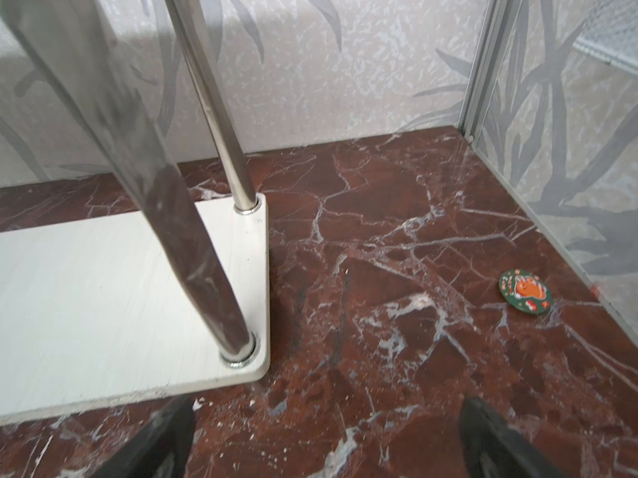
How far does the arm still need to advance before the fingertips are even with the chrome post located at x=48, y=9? 3 centimeters
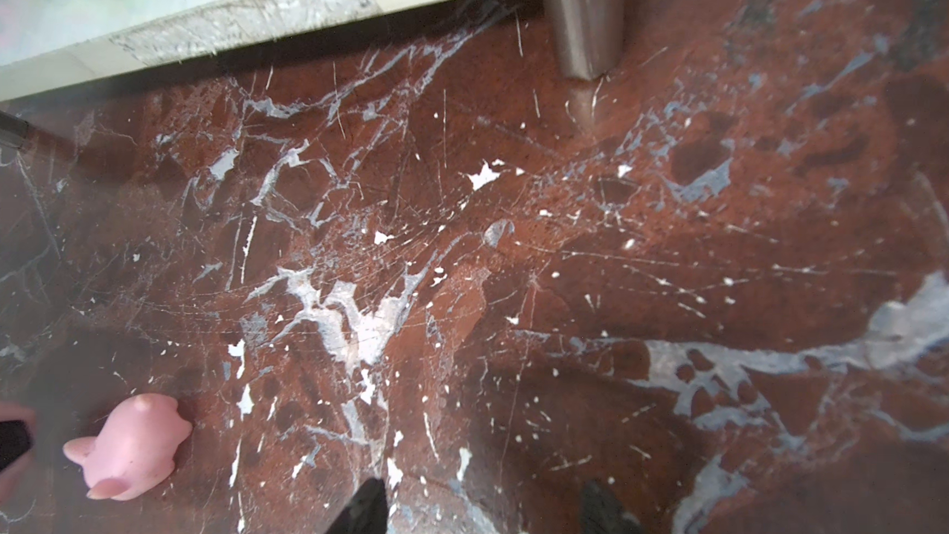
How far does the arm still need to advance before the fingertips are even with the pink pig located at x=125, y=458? 5 centimeters
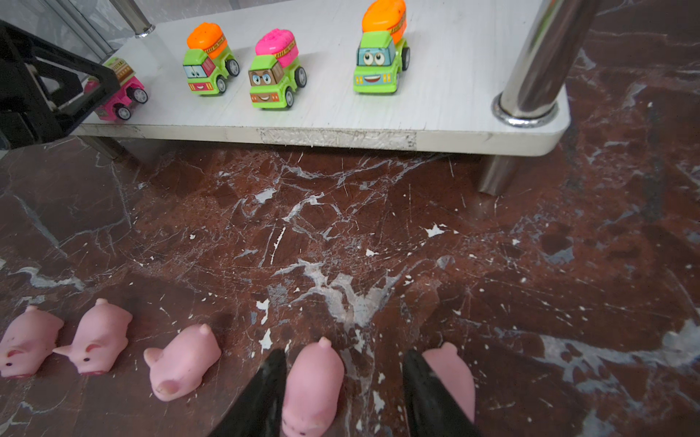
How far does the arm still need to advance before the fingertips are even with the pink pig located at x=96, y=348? 6 centimeters
